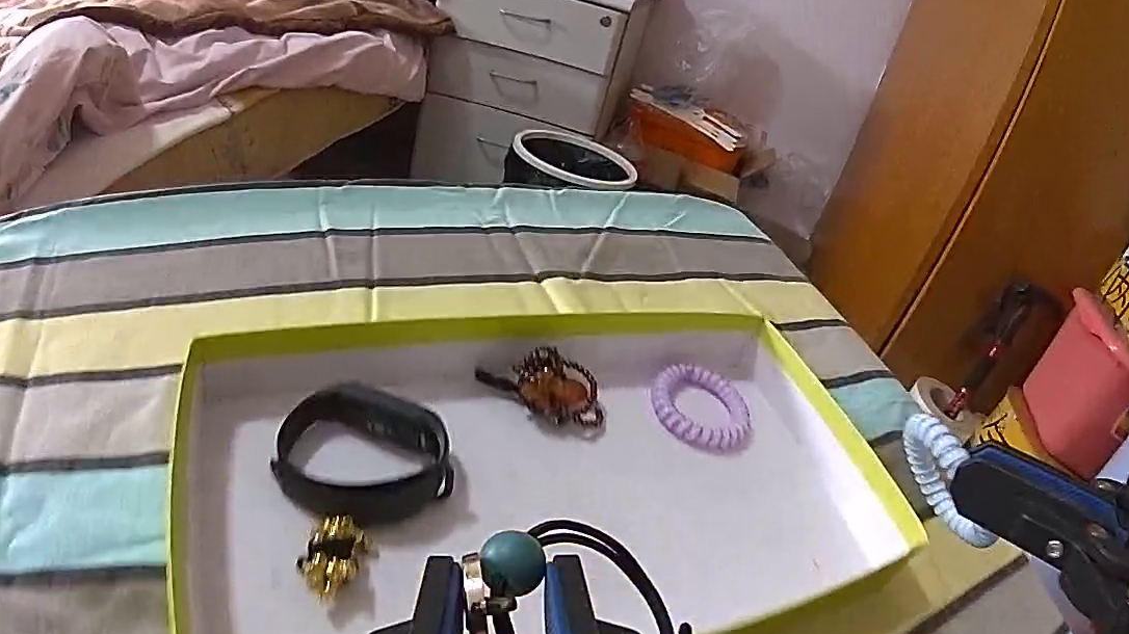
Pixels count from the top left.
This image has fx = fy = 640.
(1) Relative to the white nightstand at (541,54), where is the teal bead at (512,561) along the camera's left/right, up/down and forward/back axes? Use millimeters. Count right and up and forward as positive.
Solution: (-66, -743, -1020)
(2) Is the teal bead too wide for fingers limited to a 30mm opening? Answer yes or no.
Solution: No.
